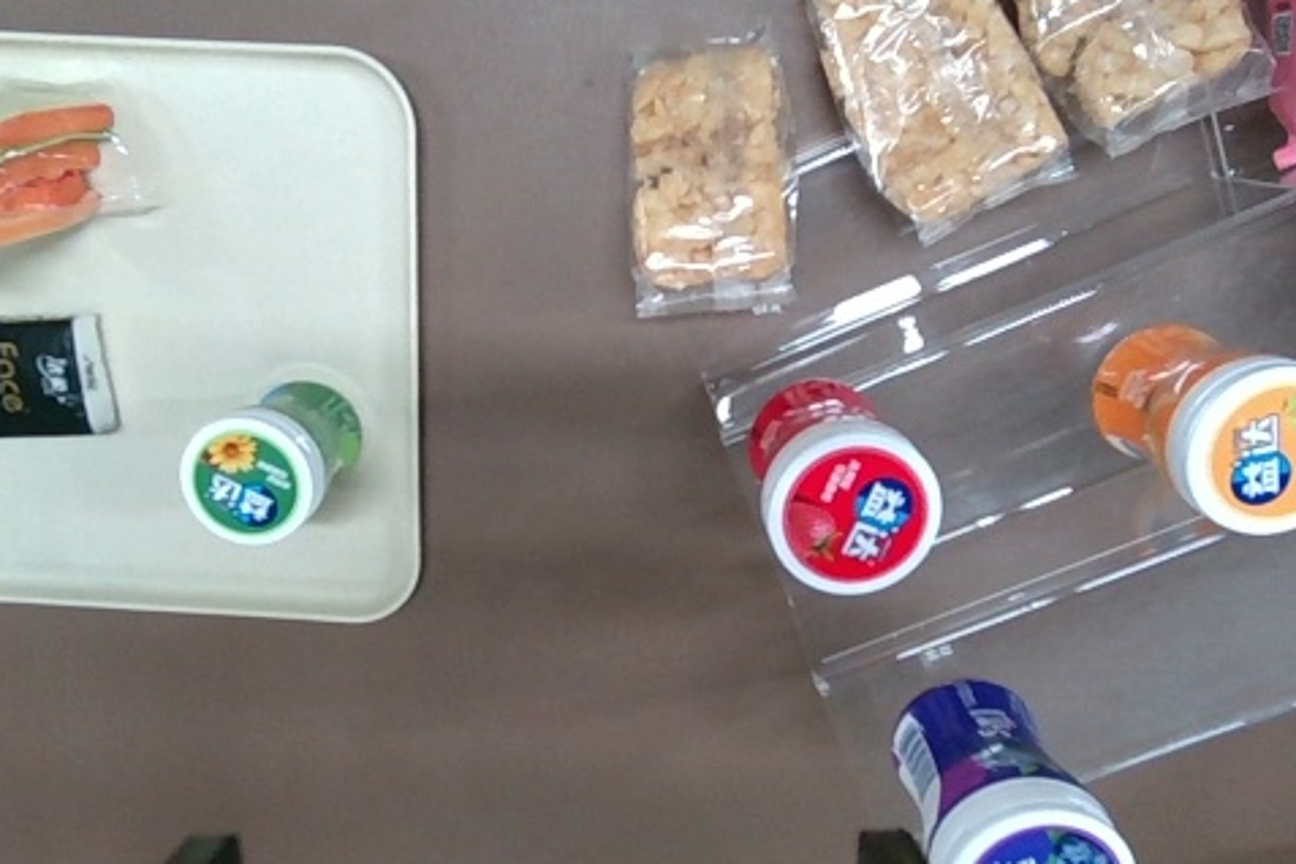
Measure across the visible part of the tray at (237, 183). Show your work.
Real span ≈ 26.9 cm
Opposite edges: (68, 604), (96, 39)
Apparent span = sqrt((96 - 68)^2 + (604 - 39)^2) = 566 px
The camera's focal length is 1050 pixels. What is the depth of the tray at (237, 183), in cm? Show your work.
Depth = focal length * real span / apparent span = 1050 * 26.9 / 566 = 49.9 cm
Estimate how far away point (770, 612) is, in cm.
52.1
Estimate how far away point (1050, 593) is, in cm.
50.1
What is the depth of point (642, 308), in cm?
42.3
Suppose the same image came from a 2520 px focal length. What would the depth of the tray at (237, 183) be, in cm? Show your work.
Depth = focal length * real span / apparent span = 2520 * 26.9 / 566 = 119.8 cm
